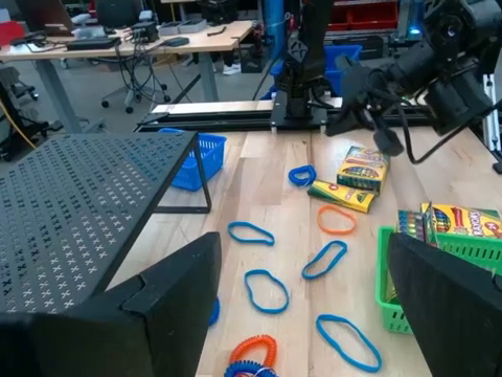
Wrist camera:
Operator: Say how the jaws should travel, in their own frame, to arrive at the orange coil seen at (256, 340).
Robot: left by 3.2 centimeters; down by 21.1 centimeters; forward by 18.1 centimeters
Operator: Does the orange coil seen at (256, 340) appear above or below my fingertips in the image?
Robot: below
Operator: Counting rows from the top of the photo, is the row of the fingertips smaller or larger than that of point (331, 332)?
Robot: smaller
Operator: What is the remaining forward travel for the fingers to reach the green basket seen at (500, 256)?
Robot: roughly 23.3 centimeters
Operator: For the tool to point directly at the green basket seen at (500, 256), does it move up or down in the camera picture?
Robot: down
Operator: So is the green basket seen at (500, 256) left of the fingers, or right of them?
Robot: right
